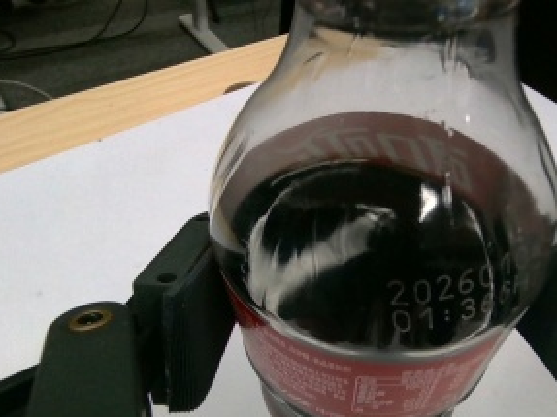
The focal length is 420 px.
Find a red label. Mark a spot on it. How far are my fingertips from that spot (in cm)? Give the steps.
Where the fingertips would meet: at (375, 260), depth ≈ 11.4 cm
Red label: at (363, 394), depth ≈ 7.5 cm
Ahead = object depth - fingertip depth = 7.5 - 11.4 = -3.9 cm
Right of the fingertips ≈ -0.5 cm
Down from the fingertips ≈ 2.1 cm
Distance = √(ahead² + right² + down²) = √((-3.9)² + (-0.5)² + 2.1²) = 4.5 cm
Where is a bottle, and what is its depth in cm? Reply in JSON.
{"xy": [387, 183], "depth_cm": 6.6}
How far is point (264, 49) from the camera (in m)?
0.46
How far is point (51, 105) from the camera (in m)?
0.36
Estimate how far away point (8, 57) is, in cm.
138.2
